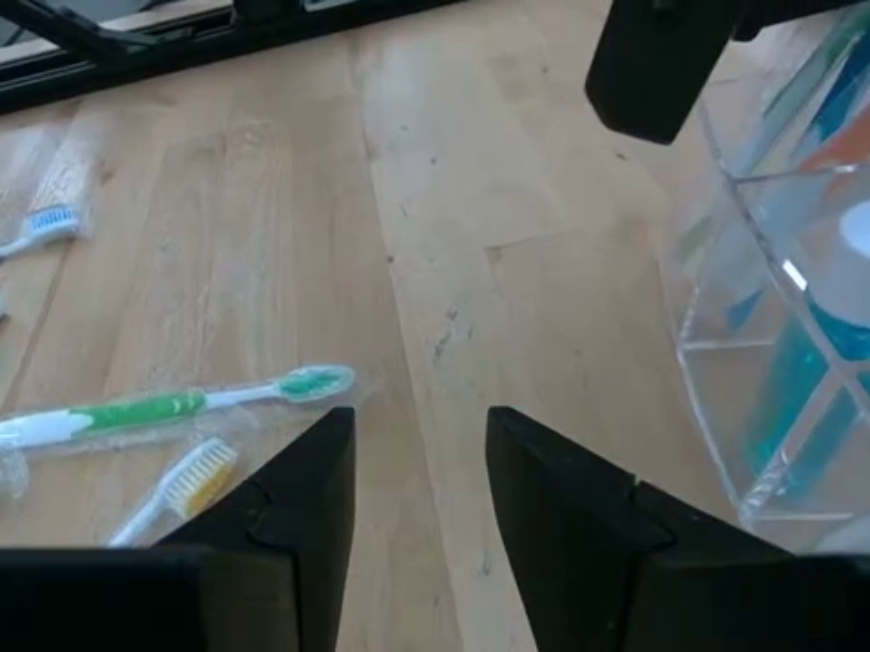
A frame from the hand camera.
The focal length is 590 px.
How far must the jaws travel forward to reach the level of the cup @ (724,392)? Something like 9.3 centimetres.
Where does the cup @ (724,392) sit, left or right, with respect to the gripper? Right, I think.
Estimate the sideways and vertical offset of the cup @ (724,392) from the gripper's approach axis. Move 11.9 centimetres right and 3.9 centimetres down.
